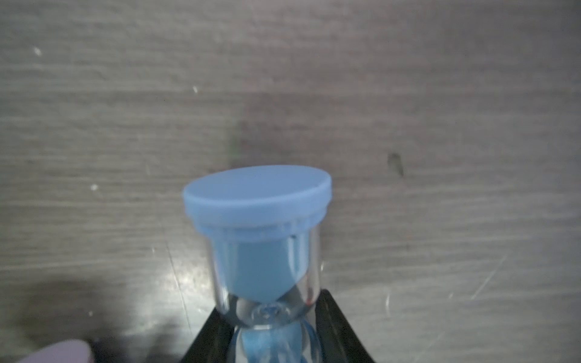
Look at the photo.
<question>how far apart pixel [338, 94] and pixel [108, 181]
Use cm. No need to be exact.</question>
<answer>10</answer>
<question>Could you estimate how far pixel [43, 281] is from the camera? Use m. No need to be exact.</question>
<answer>0.09</answer>
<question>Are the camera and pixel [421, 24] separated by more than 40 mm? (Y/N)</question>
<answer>Y</answer>
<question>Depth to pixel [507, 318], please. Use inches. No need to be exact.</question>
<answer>4</answer>
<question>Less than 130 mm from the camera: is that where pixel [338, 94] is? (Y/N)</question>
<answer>Y</answer>
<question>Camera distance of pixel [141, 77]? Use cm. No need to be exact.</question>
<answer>8</answer>
